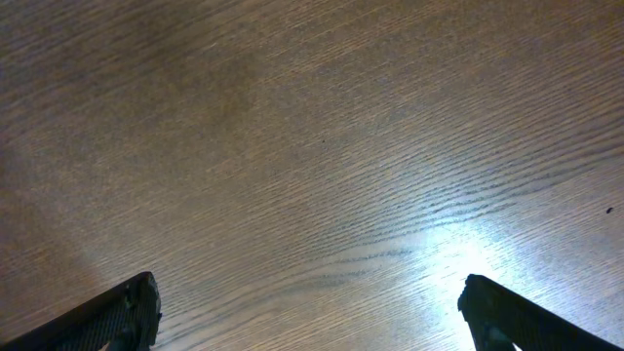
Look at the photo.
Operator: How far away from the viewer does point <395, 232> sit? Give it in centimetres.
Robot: 20.9cm
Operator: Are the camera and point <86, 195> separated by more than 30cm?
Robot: Nope
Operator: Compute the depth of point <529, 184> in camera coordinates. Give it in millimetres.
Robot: 208mm
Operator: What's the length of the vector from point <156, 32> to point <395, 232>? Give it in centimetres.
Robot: 18.8cm
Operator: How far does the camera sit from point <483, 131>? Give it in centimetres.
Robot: 19.9cm
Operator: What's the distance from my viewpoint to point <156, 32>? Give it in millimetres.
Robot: 176mm
